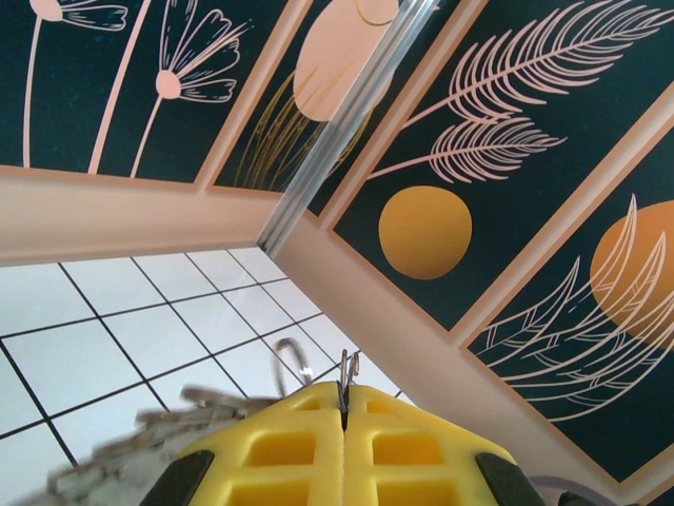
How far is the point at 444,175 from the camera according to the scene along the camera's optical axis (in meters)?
0.76

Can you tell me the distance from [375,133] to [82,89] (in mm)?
517

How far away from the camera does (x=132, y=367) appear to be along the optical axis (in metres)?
0.45

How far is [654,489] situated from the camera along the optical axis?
64.2cm

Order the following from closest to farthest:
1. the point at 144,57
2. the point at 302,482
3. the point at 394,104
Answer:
1. the point at 302,482
2. the point at 144,57
3. the point at 394,104

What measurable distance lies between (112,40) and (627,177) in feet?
2.33

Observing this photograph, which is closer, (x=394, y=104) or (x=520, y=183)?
(x=520, y=183)

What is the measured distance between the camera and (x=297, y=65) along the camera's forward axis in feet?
2.12

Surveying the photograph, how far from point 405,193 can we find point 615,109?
13.86 inches

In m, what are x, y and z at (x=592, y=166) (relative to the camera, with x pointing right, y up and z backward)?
(0.405, 0.140, -0.649)

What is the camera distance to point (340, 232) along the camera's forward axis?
2.840 ft

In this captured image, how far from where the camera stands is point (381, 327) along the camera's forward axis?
835 mm

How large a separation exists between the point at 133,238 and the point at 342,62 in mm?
454

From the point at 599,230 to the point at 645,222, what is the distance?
0.194ft

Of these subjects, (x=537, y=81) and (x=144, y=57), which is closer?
(x=144, y=57)

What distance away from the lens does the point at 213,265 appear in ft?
2.34

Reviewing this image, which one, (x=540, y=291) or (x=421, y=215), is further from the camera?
(x=421, y=215)

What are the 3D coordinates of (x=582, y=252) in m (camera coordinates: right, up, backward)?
(0.399, 0.005, -0.666)

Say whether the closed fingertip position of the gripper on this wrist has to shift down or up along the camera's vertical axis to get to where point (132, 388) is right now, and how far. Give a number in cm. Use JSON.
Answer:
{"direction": "down", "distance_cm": 10.5}

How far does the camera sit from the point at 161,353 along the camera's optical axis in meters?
0.49

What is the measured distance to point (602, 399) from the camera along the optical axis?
0.67 meters

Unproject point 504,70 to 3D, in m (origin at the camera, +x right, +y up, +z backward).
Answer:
(0.286, 0.311, -0.695)

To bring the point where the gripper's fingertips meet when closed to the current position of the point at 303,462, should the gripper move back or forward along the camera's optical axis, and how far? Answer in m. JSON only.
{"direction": "back", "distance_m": 0.023}

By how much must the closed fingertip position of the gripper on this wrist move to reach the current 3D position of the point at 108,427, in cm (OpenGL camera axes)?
(-21.3, -12.7, -29.4)

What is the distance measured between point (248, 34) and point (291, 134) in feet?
0.76

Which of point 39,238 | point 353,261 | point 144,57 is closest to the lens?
point 144,57

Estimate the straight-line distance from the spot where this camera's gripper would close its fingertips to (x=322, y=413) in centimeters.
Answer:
1.8
